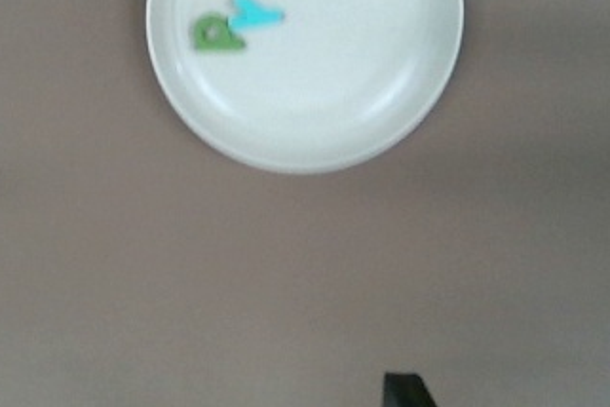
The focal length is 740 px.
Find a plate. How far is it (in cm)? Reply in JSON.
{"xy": [303, 8], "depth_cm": 47.8}
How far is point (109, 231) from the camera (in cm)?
54.7
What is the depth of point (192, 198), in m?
0.534
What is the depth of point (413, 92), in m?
0.482
